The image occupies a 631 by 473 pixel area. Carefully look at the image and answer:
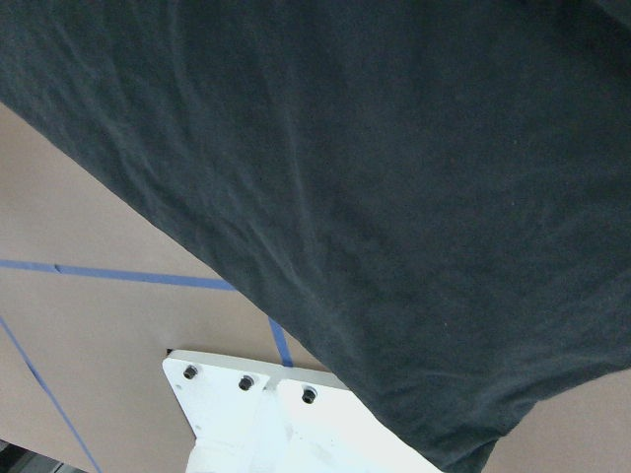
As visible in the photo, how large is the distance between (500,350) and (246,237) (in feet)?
0.593

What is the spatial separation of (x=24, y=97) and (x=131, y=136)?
0.312 feet

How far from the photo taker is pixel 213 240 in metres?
0.329

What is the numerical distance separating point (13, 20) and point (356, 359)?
326 millimetres

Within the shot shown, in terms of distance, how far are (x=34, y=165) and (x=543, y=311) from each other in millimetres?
391

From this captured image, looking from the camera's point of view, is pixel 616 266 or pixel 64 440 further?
pixel 64 440

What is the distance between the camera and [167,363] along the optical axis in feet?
1.409

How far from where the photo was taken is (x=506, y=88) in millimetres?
213

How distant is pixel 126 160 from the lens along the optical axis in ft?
1.052

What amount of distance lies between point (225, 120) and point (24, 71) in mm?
161

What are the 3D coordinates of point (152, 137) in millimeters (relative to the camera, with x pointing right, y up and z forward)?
(-109, 65, 302)

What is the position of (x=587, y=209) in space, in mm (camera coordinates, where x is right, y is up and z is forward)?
(135, 13, 227)

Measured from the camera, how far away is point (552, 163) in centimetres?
22.1

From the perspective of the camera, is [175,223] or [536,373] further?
[175,223]

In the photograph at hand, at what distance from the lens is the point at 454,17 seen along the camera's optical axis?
205 millimetres

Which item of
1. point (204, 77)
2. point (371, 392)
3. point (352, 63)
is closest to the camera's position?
point (352, 63)

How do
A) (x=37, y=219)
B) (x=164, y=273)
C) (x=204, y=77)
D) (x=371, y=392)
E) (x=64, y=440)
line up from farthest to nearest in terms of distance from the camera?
(x=64, y=440) > (x=37, y=219) > (x=164, y=273) > (x=371, y=392) > (x=204, y=77)

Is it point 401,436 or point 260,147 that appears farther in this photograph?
point 401,436

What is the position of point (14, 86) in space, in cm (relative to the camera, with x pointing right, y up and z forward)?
(-21.8, 10.8, 32.8)

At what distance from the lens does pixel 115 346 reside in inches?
18.58

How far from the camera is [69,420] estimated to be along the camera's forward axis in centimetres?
62.1

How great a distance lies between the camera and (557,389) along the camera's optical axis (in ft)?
0.939

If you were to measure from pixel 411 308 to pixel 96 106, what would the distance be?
250 millimetres
